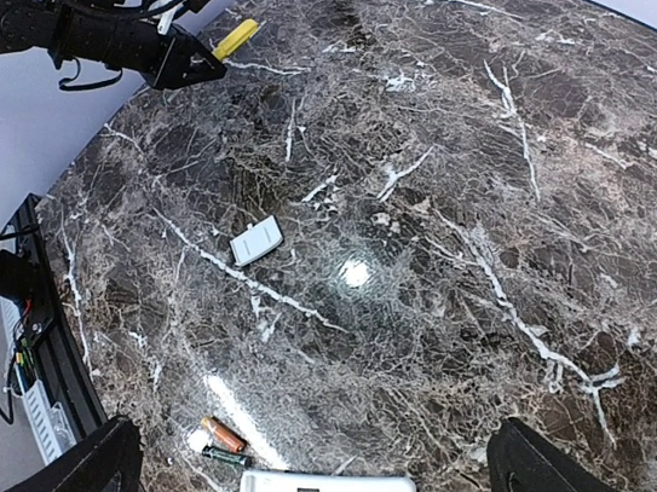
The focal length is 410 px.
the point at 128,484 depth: 8.4cm
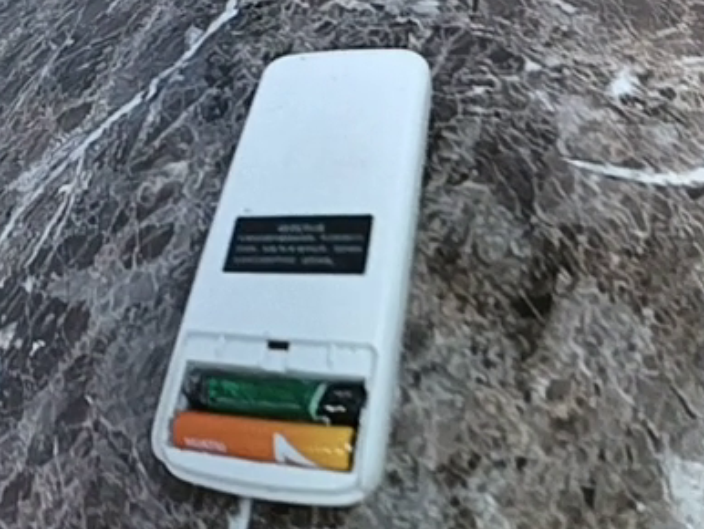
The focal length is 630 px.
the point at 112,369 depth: 16.7cm
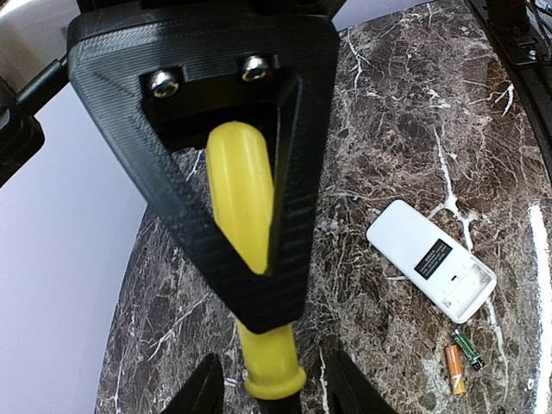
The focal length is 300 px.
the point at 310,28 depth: 6.3cm
